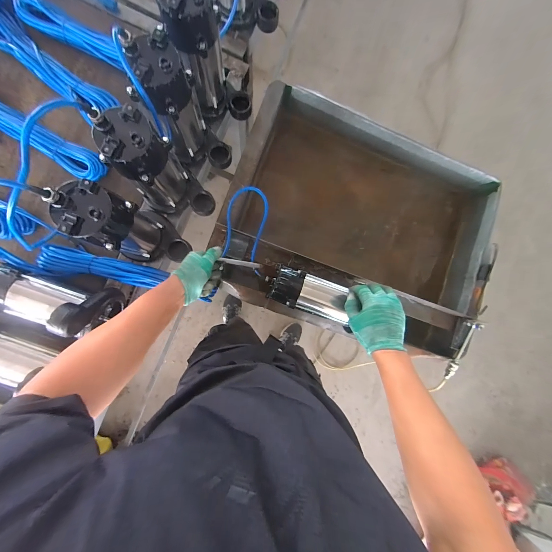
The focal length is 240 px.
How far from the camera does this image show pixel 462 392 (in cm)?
150.0

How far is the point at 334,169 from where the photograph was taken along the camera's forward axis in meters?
0.766

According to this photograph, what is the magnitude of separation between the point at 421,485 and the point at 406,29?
214.7 centimetres

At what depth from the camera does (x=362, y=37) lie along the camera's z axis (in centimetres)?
144.9

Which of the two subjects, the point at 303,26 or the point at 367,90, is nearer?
the point at 303,26

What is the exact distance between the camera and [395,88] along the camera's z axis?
1.507 meters

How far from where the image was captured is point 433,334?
733mm

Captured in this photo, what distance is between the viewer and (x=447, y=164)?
70.5 centimetres

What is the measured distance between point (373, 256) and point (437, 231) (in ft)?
0.887

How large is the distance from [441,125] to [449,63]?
0.584 m

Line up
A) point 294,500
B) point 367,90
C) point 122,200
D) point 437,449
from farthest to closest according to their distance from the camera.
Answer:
point 367,90
point 122,200
point 437,449
point 294,500

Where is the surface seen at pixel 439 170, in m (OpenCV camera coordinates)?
(0.502, -0.323, 0.724)

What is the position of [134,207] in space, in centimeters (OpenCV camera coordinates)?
(-24.3, -11.8, 40.6)

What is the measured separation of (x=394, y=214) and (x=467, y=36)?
1770 millimetres

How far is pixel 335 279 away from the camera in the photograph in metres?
0.602

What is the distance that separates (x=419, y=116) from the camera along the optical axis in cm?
151.5

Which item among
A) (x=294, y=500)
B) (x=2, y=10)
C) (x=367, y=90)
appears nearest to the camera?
(x=294, y=500)

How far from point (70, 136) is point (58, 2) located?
28.0cm

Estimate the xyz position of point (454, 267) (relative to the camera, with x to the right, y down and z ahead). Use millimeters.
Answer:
(580, -27, 768)

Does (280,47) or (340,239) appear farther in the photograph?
(280,47)

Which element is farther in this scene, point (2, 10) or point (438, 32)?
point (438, 32)

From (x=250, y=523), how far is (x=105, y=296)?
48.1 centimetres

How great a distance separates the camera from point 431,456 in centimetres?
31.5
